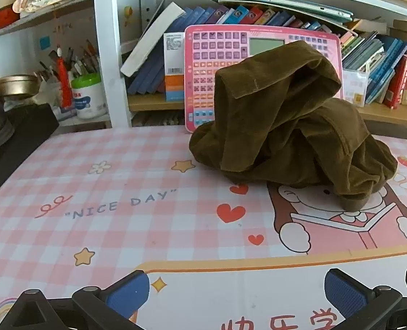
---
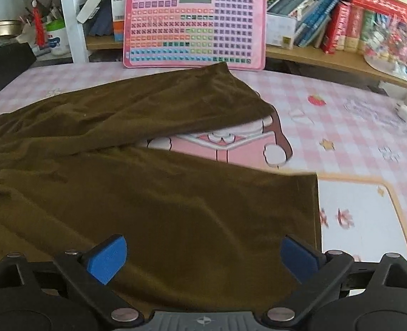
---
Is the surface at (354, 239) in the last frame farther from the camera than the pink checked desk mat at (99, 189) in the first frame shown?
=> no
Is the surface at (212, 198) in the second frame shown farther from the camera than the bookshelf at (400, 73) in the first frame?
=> no
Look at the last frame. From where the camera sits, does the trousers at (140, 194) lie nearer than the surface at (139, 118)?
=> yes
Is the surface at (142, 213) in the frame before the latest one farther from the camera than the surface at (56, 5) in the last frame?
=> no
